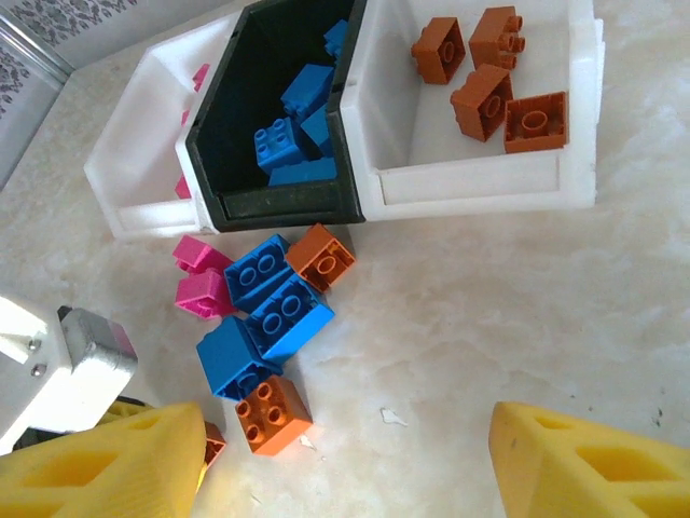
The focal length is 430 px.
If you number the objects in this photo along a horizontal line so that the pink lego located at (202, 296) gets a smaller number than the small orange-brown plastic brick located at (439, 51), do you start counting from the right or left?
(a) right
(b) left
(b)
Which of the orange lego located at (274, 416) or the small orange-brown plastic brick located at (439, 51) does not have the other one to its right, from the camera's view?
(a) the small orange-brown plastic brick
(b) the orange lego
(a)
If objects in the photo were listed from top to bottom, which of the pink lego located at (202, 296) or the small orange-brown plastic brick located at (439, 51) would come earlier?
(a) the pink lego
(b) the small orange-brown plastic brick
(b)
